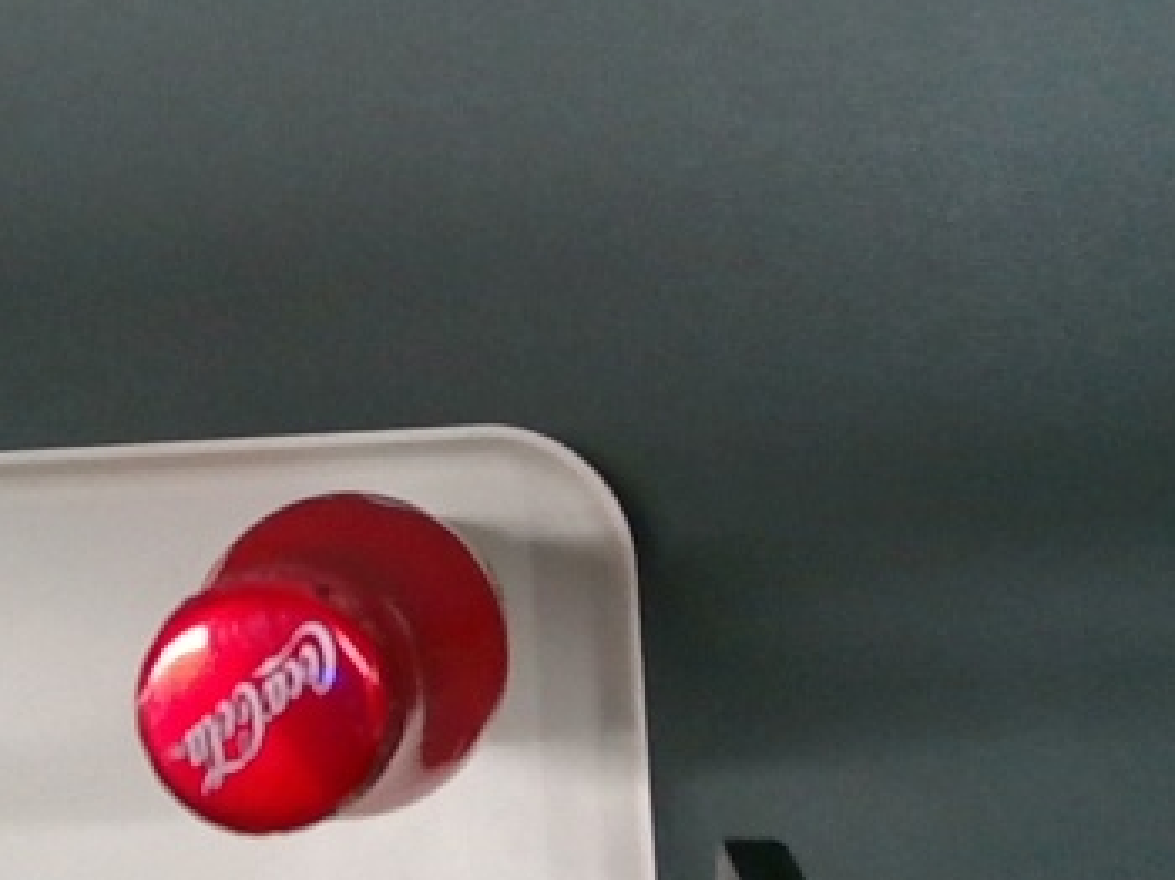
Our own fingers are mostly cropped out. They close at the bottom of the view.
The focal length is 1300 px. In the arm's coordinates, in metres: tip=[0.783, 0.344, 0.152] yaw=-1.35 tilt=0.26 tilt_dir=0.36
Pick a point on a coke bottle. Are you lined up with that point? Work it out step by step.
Coke bottle: at (317, 666)
Spot straight below the gripper: (397, 727)
Gap right in the picture ≈ 0.003 m
Gap up in the picture ≈ 0.025 m
Picture right, in the arm's axes = (cos(yaw), sin(yaw)) = (cos(-1.35), sin(-1.35)) = (0.219, -0.976)
Picture up, in the arm's axes = (-sin(yaw), cos(yaw)) = (0.976, 0.219)
Move = gap right × picture right + gap up × picture up = 0.003 × (0.219, -0.976) + 0.025 × (0.976, 0.219) = (0.025, 0.003) m
Target = tip + move = (0.783, 0.344) + (0.025, 0.003) = (0.808, 0.347) m
Length of the move = √(0.025² + 0.003²) = 0.025 m
Lined up (within 0.02 m)? 0.025 ≥ 0.02, so no
